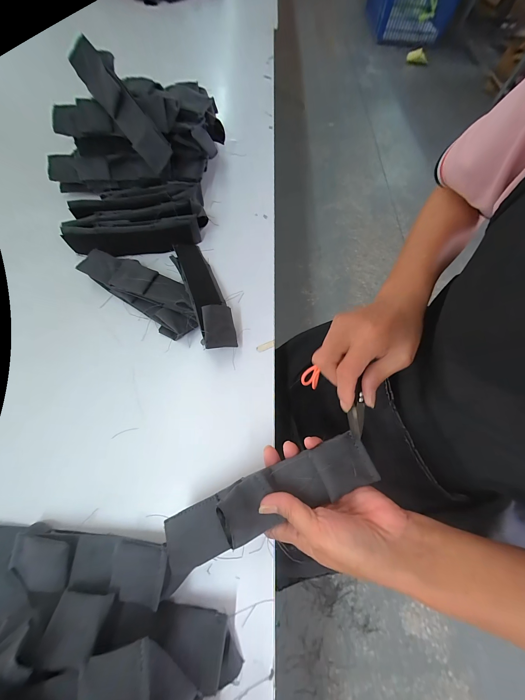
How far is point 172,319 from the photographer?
352 mm

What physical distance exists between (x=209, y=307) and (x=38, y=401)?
25.4 cm

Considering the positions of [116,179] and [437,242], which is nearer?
[437,242]

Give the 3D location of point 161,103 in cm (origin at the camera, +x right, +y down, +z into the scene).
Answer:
(-16.0, -39.0, 40.8)

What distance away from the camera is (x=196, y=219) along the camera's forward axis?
1.319ft

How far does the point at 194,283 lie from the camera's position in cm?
36.1

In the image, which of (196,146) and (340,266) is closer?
(196,146)

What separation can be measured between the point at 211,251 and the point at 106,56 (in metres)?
0.35

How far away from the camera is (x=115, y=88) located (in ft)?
1.31

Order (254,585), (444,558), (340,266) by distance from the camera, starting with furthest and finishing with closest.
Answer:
1. (340,266)
2. (254,585)
3. (444,558)

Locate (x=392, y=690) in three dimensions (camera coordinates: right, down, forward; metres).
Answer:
(0.405, 1.061, 0.807)

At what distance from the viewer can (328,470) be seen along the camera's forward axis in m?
0.22

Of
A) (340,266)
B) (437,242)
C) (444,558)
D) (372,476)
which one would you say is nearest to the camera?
(444,558)

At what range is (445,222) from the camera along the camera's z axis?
286mm

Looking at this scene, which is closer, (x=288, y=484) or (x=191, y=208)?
(x=288, y=484)

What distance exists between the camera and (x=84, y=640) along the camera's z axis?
204 millimetres

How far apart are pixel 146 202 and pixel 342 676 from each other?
4.320 feet

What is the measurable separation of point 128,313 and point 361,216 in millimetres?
1573

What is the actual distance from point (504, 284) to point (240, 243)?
36.8cm

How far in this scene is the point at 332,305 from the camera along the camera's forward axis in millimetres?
1329

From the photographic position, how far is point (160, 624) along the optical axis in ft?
0.76

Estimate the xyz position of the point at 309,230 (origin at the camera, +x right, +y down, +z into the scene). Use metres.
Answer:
(0.262, -0.660, 1.426)

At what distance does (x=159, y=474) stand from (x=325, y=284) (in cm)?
124.2
